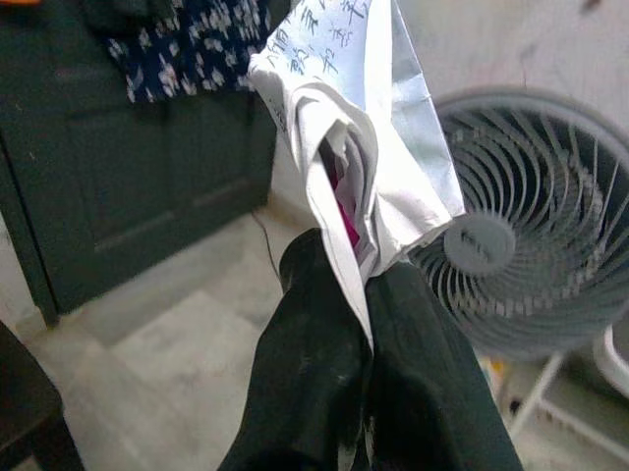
Q: Find the depth of the point at column 332, row 63. Report lengths in cm.
A: Roughly 8.8 cm
Q: Find the depth of the point at column 180, row 327. Report lengths in cm.
A: Roughly 100.0 cm
Q: Find the depth of the point at column 566, row 36. Report lengths in cm.
A: Roughly 82.0 cm
